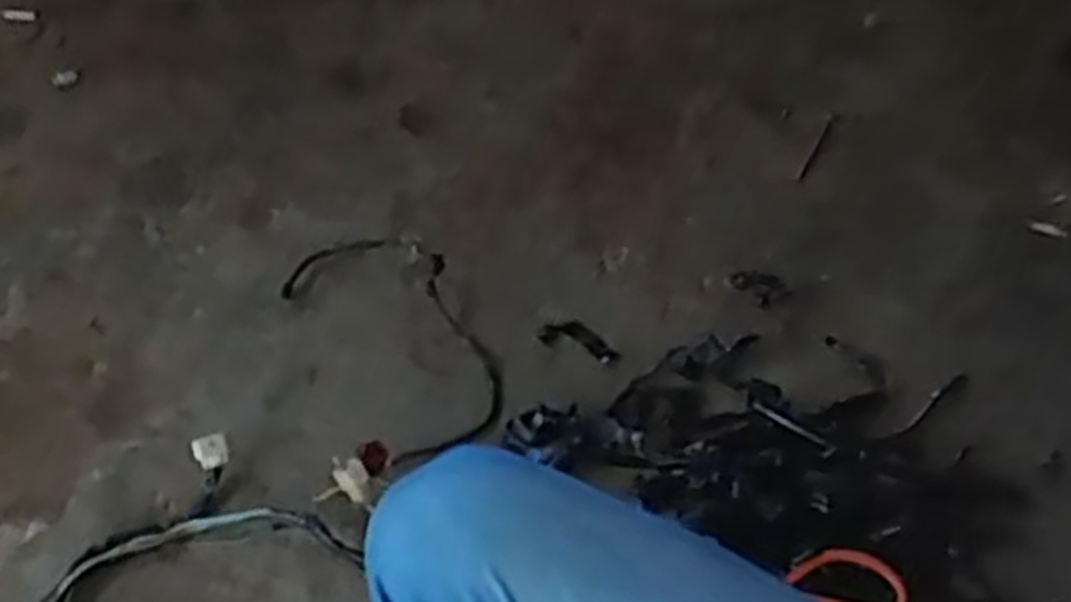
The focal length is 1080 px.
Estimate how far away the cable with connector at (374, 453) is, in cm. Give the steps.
Edges: (367, 239), (367, 510)
Actual size ≈ 24.4 cm
Size in pixels = 510 - 239 = 271 px
Depth = focal length * actual size / size in pixels = 1080 * 24.4 / 271 = 97.2 cm
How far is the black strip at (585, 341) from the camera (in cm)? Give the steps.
Edges: (540, 329), (620, 356)
Actual size ≈ 8.0 cm
Size in pixels = sqrt((620 - 540)^2 + (356 - 329)^2) = 84 px
Depth = focal length * actual size / size in pixels = 1080 * 8.0 / 84 = 102.9 cm
